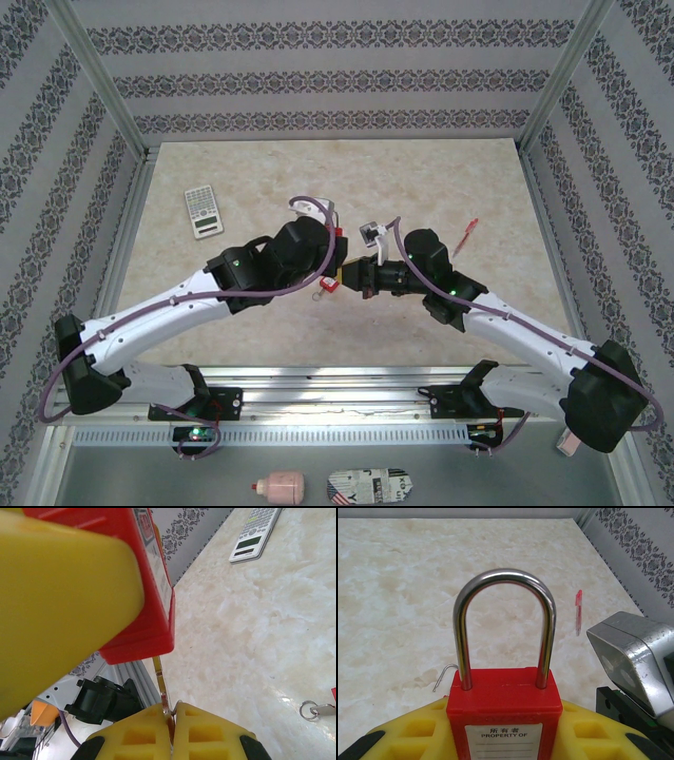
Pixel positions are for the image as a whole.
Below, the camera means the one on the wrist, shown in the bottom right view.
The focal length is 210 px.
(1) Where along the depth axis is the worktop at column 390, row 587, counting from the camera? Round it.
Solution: 16 inches
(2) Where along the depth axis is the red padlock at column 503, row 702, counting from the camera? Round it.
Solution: 3 inches
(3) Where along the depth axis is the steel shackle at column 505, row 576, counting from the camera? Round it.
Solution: 2 inches
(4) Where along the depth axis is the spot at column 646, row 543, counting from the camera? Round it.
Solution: 23 inches
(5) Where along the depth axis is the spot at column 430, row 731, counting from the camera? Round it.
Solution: 3 inches
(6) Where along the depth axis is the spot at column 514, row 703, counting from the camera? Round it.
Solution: 3 inches
